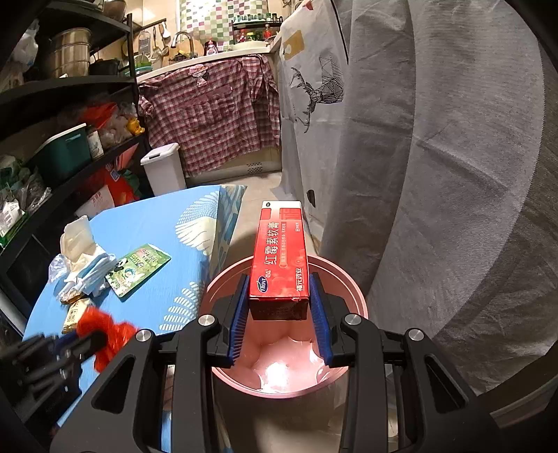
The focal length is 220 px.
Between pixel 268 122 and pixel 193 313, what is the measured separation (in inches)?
46.05

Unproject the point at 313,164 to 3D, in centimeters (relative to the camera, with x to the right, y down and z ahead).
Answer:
(9.2, -17.4, 56.0)

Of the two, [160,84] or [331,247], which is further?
[160,84]

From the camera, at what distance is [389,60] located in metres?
0.19

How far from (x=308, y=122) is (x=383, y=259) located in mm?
369

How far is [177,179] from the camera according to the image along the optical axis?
1.07m

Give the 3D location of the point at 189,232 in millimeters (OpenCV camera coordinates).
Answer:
(-175, 8, 392)

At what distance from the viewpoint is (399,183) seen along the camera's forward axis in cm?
26.7

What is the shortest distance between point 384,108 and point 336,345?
29.0 cm

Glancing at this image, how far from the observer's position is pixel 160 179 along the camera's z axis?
1.01 metres

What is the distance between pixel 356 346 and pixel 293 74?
1.901 feet

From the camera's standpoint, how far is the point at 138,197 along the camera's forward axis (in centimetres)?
100.1

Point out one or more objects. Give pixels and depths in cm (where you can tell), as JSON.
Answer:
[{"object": "open pink bin", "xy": [279, 380]}, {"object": "red medicine box", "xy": [281, 265], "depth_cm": 12.4}]

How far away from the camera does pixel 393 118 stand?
0.23 m

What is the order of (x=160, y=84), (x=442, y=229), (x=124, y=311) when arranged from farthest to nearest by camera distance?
1. (x=160, y=84)
2. (x=124, y=311)
3. (x=442, y=229)

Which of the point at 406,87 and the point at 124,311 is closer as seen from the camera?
the point at 406,87

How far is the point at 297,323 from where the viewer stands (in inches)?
17.88

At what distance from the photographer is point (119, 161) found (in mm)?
799
